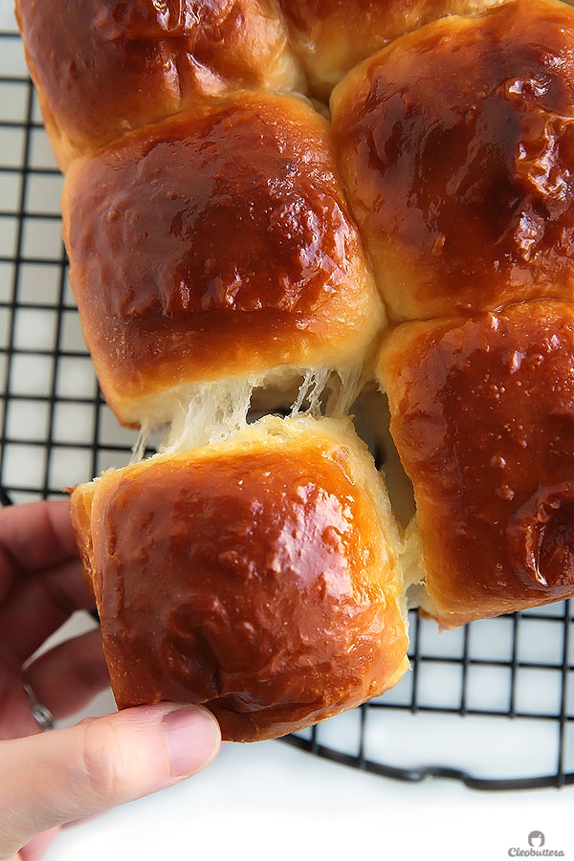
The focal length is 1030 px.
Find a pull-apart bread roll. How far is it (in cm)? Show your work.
Position in the image: (250, 577)
Edges: (83, 548), (402, 603)
Size in pixels = sqrt((402 - 83)**2 + (603 - 548)**2) = 324 px
Physical size ~ 7.0 cm
Distance = focal length * physical size / size in pixels = 1030 * 7.0 / 324 = 22.3 cm
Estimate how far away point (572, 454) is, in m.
0.218
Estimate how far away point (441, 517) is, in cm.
22.8
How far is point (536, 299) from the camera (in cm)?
22.6
